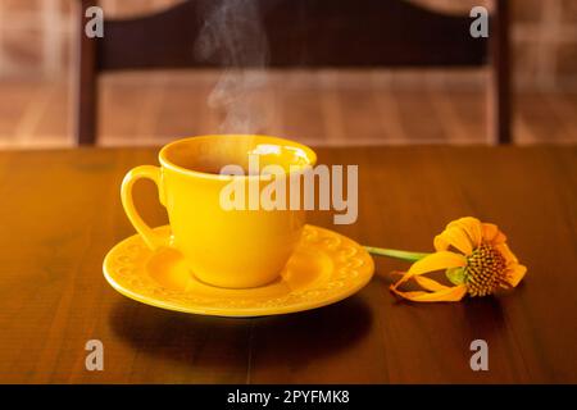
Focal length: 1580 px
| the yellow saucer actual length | 14.7 centimeters |
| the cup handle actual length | 4.7 centimeters |
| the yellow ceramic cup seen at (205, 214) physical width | 8.2 centimeters |
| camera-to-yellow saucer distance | 86.4 centimeters |
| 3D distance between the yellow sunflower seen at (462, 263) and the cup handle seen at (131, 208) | 19.0 centimeters |
